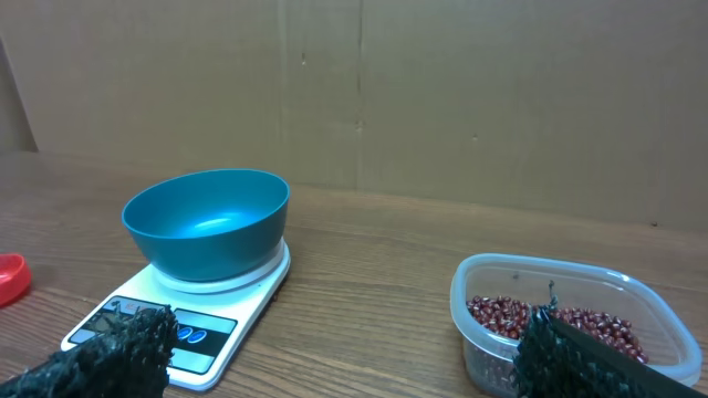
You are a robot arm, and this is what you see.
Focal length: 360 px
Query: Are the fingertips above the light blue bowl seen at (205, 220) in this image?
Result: No.
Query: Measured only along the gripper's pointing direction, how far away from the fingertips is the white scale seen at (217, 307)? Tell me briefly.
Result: 7.7 inches or so.
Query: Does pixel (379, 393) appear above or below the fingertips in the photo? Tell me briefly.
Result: Pixel (379, 393) appears below the fingertips in the photo.
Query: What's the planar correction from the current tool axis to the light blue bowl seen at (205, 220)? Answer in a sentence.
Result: Go 7.3 inches to the left and 5.5 inches down.
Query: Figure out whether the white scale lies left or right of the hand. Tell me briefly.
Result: Left, I think.
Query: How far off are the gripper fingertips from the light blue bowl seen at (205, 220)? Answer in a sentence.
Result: The gap is 15.6 inches.
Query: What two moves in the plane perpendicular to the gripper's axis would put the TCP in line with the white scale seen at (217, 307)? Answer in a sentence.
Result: To line the gripper up with the white scale seen at (217, 307) in its own frame, it should move 5.1 inches to the left and 6.6 inches down.
